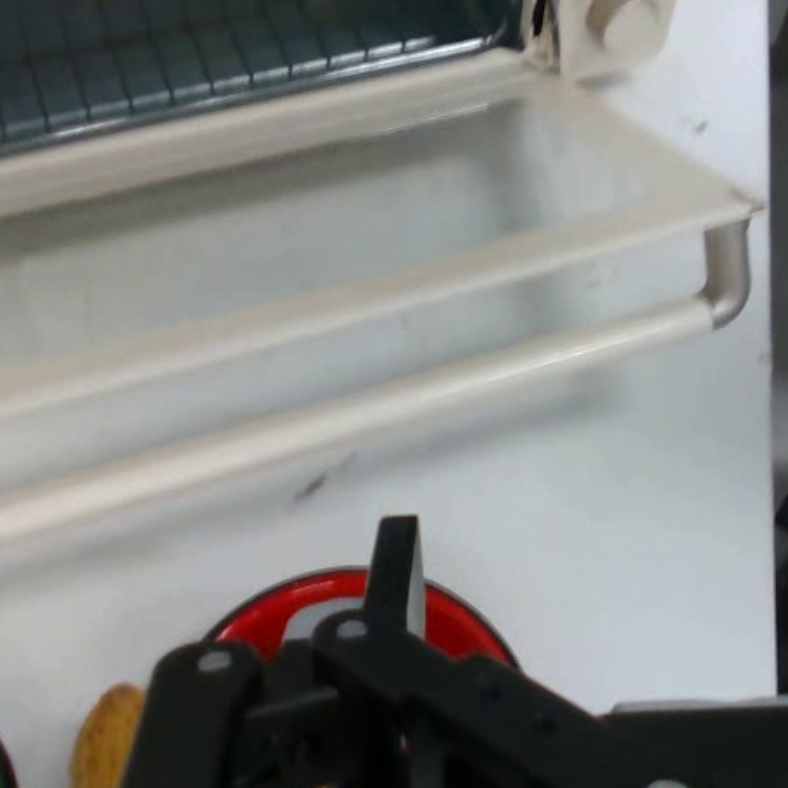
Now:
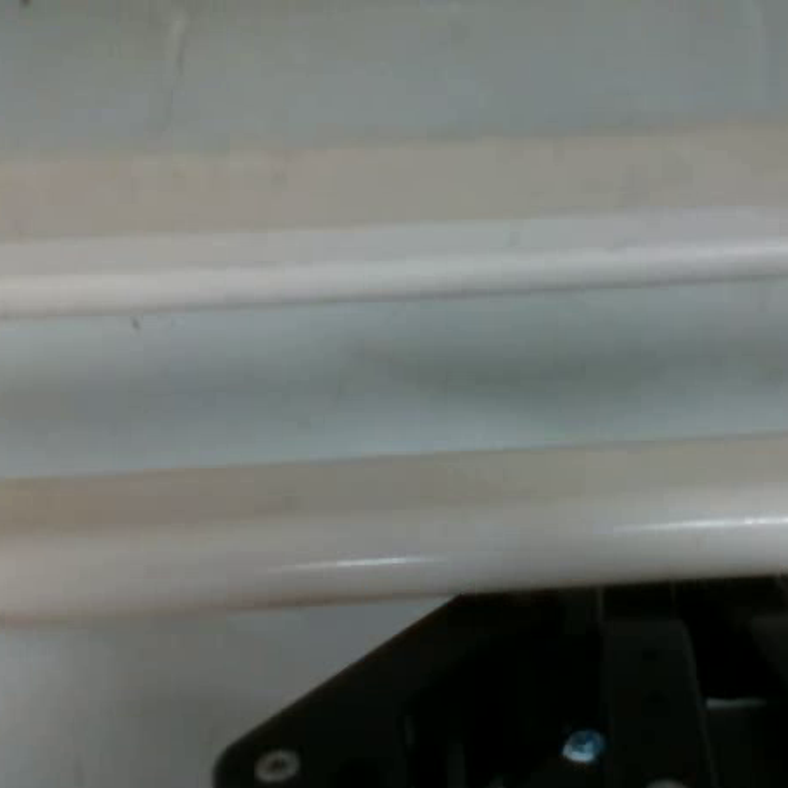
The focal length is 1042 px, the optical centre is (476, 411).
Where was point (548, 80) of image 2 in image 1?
[281, 291]
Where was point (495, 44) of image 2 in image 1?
[250, 279]
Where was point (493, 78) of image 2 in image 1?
[253, 296]
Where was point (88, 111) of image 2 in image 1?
[45, 354]
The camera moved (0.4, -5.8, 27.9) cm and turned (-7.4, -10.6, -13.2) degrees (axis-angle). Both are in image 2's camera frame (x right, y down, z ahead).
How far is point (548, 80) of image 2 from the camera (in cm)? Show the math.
Same point in image 1: (281, 291)
Lens distortion: small
Without the rotation = (281, 291) rotated by (7.4, 10.6, 13.2) degrees = (520, 135)
Parallax in y = 135 - 80 = 55 px
Pixels from centre = 135 - 411 = -276 px
Depth = (focal length * move down - pixels from centre * move ahead) / parallax = (1042 * (-5.8) - (-276) * 27.9) / 55 = (-6043.6 - (-7700.4)) / 55 = 1656.8 / 55 = 30.1 cm
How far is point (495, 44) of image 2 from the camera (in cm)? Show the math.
Same point in image 1: (250, 279)
Lens distortion: small
Without the rotation = (250, 279) rotated by (7.4, 10.6, 13.2) degrees = (493, 117)
Parallax in y = 117 - 44 = 73 px
Pixels from centre = 117 - 411 = -294 px
Depth = (focal length * move down - pixels from centre * move ahead) / parallax = (1042 * (-5.8) - (-294) * 27.9) / 73 = (-6043.6 - (-8202.6)) / 73 = 2159 / 73 = 29.6 cm
